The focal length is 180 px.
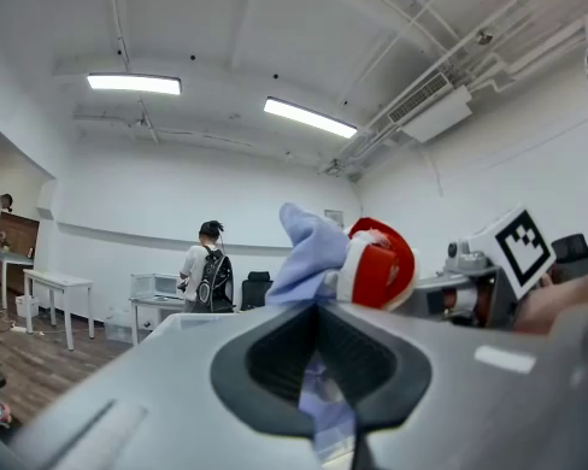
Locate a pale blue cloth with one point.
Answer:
[312, 257]

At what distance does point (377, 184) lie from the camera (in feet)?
10.356

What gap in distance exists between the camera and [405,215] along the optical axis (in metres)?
2.594

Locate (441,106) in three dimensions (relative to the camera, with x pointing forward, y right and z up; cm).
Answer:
(136.8, 168.3, 142.2)

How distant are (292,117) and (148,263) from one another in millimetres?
2768

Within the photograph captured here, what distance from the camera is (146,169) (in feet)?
7.615

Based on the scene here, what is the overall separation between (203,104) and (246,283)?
2599 millimetres

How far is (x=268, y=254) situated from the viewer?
290.8 cm

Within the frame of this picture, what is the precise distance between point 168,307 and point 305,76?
301.8 cm

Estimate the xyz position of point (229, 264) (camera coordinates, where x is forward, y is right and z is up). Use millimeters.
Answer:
(1541, -552, -259)

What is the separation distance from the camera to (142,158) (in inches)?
90.70

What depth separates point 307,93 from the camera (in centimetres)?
199.3

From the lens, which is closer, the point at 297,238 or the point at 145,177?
the point at 297,238

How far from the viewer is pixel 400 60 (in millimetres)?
1334

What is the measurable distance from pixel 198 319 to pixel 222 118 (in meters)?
2.847

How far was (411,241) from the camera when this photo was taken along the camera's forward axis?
2496 millimetres

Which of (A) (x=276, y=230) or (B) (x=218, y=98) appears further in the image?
(A) (x=276, y=230)
